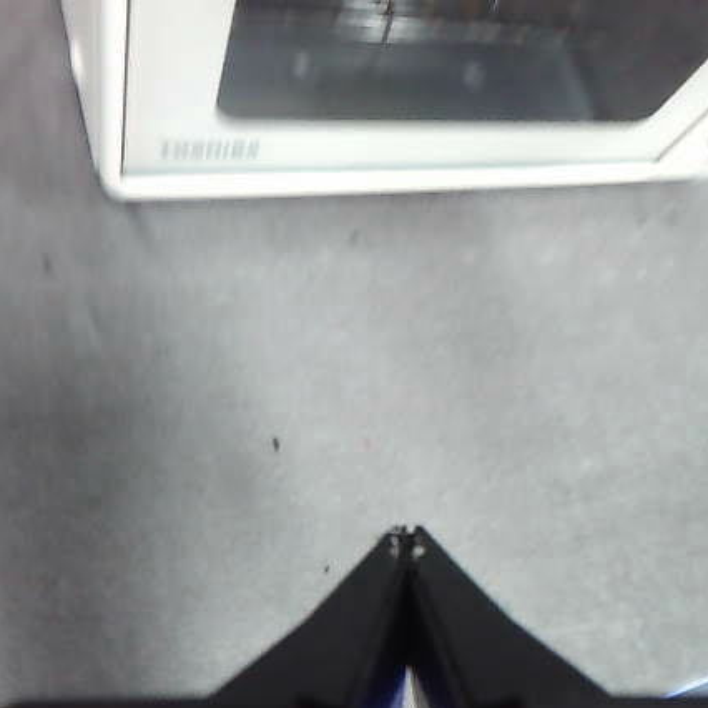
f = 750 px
The along-axis distance from the fingertips to the oven @ (427, 148) works out to 268mm.
The side offset from the fingertips to the oven @ (427, 148) works out to 9mm right.
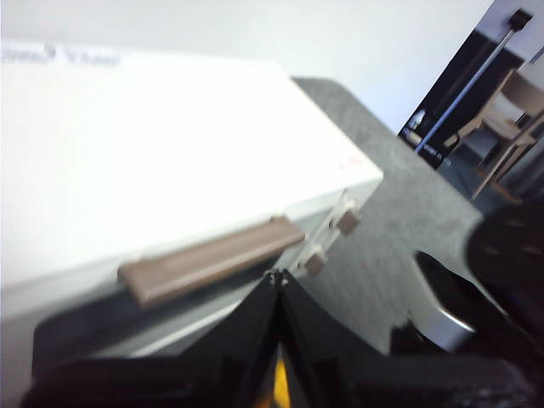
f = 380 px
The along-axis distance from the fingertips to the bar handle works out to 116mm.
The side offset from the fingertips to the bar handle works out to 43mm left.
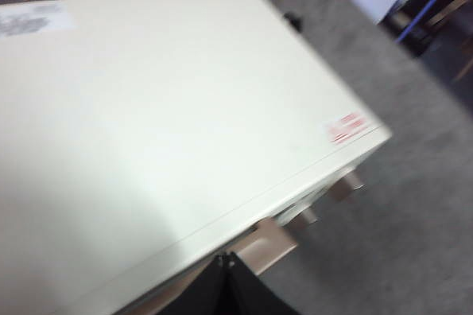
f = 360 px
The along-axis distance from the fingertips to the oven @ (148, 136) works out to 117mm.
The side offset from the fingertips to the oven @ (148, 136) works out to 50mm left.
